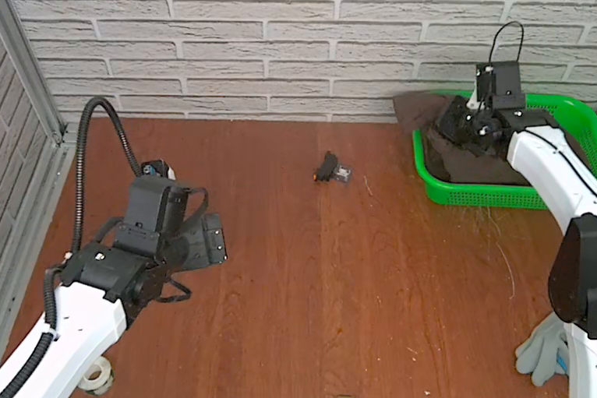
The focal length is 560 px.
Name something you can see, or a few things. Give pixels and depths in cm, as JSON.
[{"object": "small black metal object", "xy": [330, 170], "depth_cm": 114.7}]
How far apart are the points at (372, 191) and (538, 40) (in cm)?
44.4
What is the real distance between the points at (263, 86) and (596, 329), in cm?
79.9
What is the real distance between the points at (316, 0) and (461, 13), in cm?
28.0
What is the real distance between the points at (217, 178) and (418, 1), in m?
0.524
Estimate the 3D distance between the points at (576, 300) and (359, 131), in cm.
69.8
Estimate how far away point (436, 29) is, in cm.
110.3
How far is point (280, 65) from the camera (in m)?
1.162
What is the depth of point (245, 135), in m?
1.240
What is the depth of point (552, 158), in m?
0.706
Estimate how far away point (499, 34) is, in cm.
84.0
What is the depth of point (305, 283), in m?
1.004
